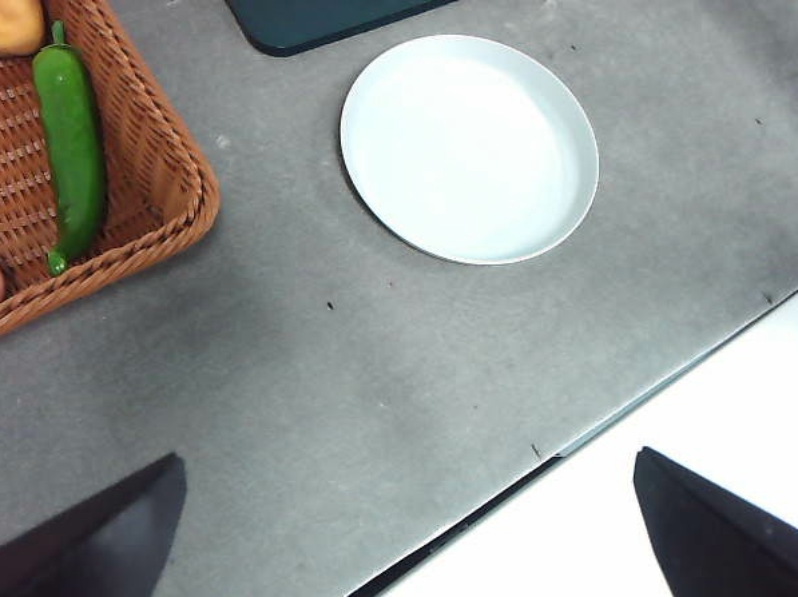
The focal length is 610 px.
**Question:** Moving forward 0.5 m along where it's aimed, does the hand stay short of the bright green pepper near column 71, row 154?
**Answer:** no

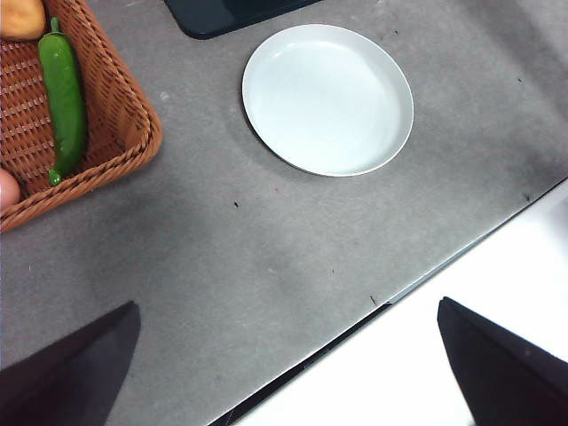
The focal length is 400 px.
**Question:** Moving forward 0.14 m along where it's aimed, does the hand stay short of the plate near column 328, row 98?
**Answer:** yes

